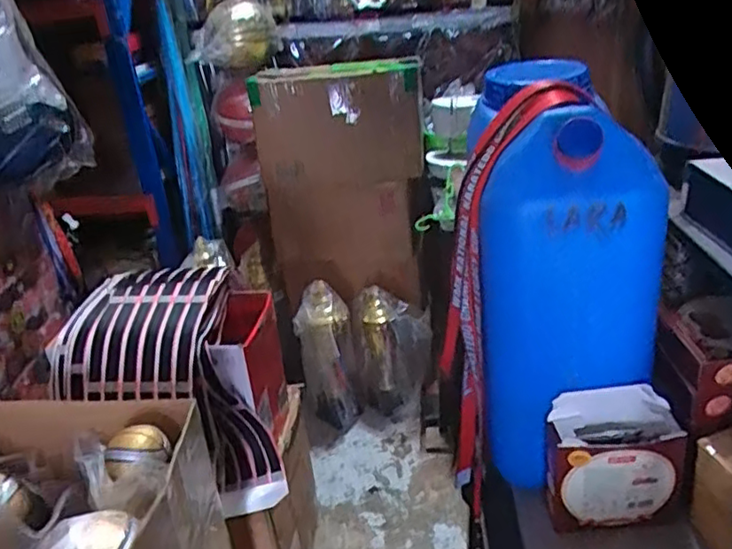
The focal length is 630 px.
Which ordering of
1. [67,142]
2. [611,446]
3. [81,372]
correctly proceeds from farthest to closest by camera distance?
1. [67,142]
2. [81,372]
3. [611,446]

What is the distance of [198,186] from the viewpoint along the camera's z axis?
256.6cm

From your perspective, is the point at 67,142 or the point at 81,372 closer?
the point at 81,372

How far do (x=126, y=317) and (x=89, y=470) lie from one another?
33.6 centimetres

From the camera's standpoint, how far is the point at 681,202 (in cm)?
69.0

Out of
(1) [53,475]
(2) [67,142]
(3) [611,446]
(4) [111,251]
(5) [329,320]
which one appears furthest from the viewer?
(4) [111,251]

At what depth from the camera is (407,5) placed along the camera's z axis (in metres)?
2.607

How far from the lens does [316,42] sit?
2.517 metres

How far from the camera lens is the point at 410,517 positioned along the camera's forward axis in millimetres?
1688

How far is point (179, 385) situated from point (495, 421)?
0.653 metres

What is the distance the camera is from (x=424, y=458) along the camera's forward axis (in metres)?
1.852

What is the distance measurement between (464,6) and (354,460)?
5.888 ft

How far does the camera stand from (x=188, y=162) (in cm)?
233.5

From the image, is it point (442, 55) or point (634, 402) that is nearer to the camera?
point (634, 402)

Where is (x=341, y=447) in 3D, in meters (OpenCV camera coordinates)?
(-0.075, 0.532, 1.935)

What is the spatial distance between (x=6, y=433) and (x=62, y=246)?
2.164 ft

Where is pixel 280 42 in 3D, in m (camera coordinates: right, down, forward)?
(-0.336, -0.914, 2.476)

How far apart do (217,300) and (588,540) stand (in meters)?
0.873

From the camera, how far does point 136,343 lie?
3.987ft

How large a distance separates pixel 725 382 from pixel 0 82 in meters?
1.683

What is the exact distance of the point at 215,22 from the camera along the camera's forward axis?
2323 millimetres

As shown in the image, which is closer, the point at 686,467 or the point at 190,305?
the point at 686,467

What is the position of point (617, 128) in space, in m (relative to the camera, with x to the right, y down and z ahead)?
(0.220, -0.128, 0.552)
